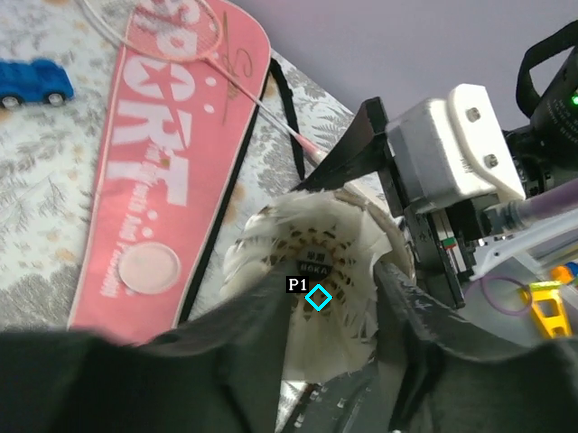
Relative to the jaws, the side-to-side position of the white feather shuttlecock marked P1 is 0.005 m to the left.
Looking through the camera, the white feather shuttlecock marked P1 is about 0.150 m away.
